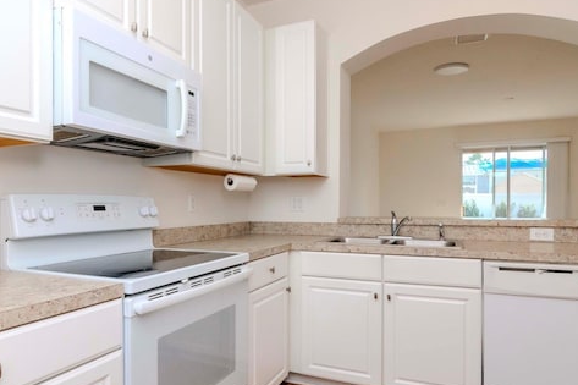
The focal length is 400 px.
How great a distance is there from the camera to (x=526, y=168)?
6.77 meters

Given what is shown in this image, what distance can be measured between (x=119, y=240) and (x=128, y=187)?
28 cm

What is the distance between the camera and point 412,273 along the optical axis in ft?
6.80

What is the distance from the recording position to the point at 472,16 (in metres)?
2.48

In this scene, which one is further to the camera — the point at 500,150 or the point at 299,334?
the point at 500,150

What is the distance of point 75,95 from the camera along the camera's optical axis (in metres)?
1.24

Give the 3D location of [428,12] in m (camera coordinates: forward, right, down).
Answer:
(2.58, 0.88, -1.13)

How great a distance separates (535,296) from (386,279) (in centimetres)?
67

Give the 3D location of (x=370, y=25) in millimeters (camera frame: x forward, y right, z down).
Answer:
(2725, 547, -1125)

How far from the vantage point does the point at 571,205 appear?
21.1 ft

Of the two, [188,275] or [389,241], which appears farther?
[389,241]

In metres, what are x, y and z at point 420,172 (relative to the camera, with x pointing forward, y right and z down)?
(7.14, 2.33, -0.34)

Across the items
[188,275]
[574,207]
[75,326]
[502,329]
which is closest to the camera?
[75,326]

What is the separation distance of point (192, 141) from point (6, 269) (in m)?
0.87

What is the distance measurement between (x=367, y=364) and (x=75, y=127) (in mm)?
1835

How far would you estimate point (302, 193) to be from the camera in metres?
2.86

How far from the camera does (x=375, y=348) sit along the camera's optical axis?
2135mm

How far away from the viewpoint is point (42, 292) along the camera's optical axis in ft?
3.25

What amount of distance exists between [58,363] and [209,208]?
1628mm

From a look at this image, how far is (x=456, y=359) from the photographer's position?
200 cm

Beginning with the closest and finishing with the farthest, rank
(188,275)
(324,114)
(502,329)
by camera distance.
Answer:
(188,275) < (502,329) < (324,114)

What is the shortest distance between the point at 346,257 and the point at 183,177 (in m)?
1.04
